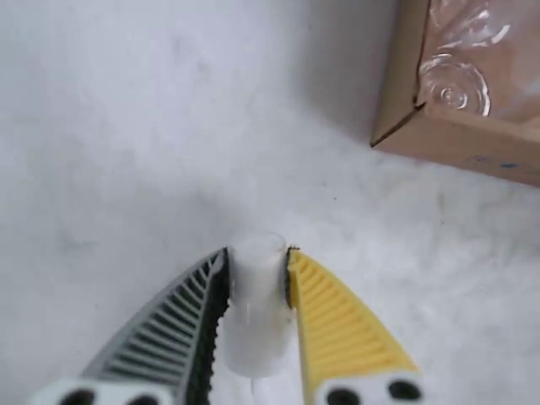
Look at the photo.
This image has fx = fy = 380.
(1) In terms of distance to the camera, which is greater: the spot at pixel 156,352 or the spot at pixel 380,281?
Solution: The more distant is the spot at pixel 380,281.
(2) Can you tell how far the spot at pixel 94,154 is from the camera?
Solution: Depth: 17 cm.
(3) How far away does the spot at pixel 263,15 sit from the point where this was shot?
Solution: Close to 17 cm.
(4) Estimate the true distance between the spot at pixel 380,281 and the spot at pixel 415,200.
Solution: Estimated: 4 cm.
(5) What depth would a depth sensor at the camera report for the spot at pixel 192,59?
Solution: About 17 cm.
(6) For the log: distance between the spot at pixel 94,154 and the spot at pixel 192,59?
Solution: Best guess: 6 cm.
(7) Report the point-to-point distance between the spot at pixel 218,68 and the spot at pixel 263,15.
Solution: 3 cm or so.
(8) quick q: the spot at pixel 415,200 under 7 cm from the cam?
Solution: No
